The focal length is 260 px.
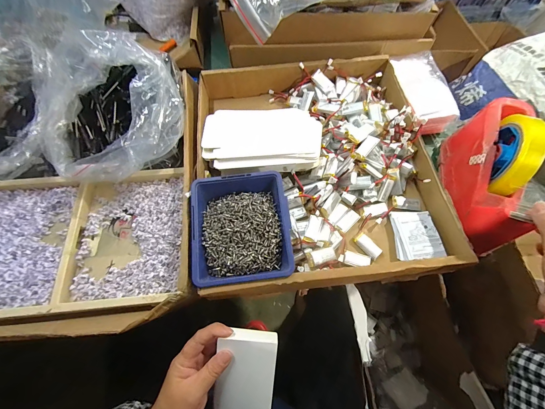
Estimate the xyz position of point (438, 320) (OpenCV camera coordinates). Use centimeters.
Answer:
(49.3, 34.2, 75.7)

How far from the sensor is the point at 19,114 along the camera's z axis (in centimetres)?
44.8

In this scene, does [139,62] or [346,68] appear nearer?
[139,62]

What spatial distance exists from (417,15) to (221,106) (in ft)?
1.250

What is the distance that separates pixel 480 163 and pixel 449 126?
0.481 feet

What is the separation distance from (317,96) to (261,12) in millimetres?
150

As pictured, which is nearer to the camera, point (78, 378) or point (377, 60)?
point (377, 60)

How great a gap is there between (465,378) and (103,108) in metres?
0.993

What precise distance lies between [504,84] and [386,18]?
0.731 m

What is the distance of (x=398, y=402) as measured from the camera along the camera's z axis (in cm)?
75.7

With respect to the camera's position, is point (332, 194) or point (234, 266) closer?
point (234, 266)

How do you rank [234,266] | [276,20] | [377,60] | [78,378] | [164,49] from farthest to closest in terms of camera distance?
[78,378] > [164,49] > [377,60] > [276,20] > [234,266]

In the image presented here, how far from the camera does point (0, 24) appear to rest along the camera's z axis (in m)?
0.430

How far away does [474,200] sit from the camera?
1.090 feet

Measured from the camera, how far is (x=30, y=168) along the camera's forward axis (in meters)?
0.386

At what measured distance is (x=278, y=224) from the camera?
336mm

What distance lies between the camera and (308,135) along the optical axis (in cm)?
38.1

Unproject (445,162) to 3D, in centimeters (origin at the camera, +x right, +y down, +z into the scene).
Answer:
(27.9, -6.8, 41.0)

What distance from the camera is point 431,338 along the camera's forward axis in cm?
78.4

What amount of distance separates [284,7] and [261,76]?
0.393 feet

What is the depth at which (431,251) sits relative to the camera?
350mm

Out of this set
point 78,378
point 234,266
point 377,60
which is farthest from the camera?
point 78,378

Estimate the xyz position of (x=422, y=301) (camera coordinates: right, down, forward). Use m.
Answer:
(0.515, 0.331, 0.875)
